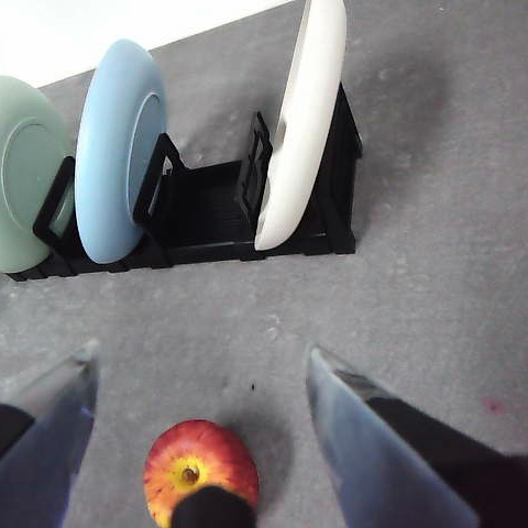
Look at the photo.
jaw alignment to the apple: 0.2in left, 5.9in down
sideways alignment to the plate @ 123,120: 2.4in left
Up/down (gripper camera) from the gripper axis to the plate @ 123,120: up
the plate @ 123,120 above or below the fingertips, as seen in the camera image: above
